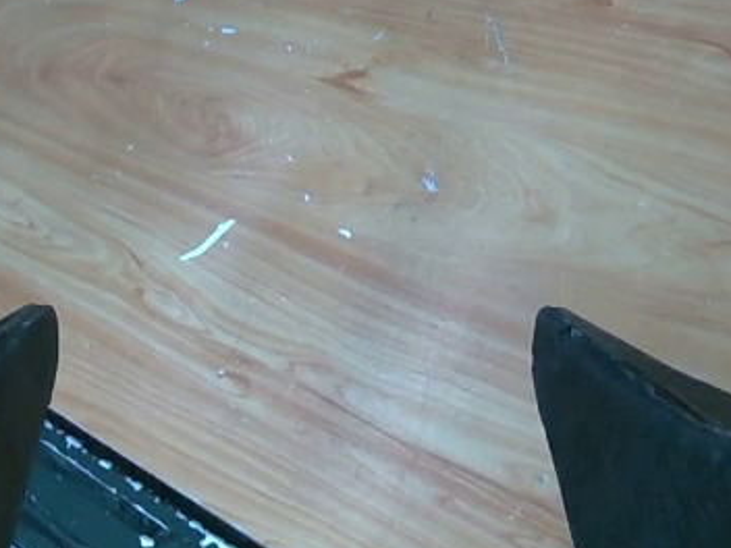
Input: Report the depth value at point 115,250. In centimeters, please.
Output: Roughly 40 cm
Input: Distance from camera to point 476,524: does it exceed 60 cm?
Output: No
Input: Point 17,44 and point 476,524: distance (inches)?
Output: Roughly 14 in
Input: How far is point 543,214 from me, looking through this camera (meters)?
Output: Roughly 0.32 m
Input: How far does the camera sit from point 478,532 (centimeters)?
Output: Roughly 32 cm
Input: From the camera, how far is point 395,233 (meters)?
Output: Roughly 0.34 m
